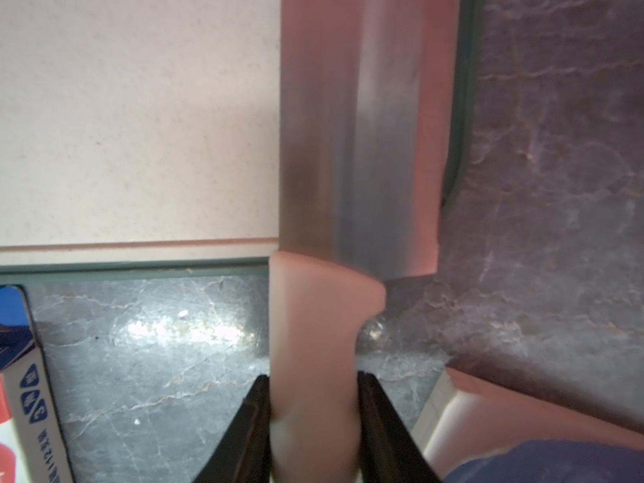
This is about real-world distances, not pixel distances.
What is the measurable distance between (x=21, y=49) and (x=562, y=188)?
185 millimetres

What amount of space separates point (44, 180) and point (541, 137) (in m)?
0.171

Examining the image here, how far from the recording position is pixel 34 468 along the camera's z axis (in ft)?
0.336

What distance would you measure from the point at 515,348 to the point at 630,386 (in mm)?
59

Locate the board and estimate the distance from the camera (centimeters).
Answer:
(98, 125), 8.3 centimeters

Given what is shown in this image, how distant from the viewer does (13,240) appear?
0.291ft

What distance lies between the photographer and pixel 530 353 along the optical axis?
4.71 inches

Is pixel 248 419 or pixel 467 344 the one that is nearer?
pixel 248 419

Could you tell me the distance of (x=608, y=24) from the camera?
0.304 feet

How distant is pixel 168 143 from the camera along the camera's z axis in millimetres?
85

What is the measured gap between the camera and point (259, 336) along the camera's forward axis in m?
0.110

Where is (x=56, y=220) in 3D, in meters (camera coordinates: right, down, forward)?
(-0.090, -0.006, 0.088)

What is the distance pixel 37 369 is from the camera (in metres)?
0.104

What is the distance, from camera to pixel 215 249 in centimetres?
9.4

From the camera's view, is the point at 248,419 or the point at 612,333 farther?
the point at 612,333

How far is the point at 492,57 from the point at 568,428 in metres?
0.144

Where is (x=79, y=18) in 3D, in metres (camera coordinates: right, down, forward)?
(-0.071, -0.061, 0.076)

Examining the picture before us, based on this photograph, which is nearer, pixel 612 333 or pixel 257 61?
pixel 257 61

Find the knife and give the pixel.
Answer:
(362, 167)
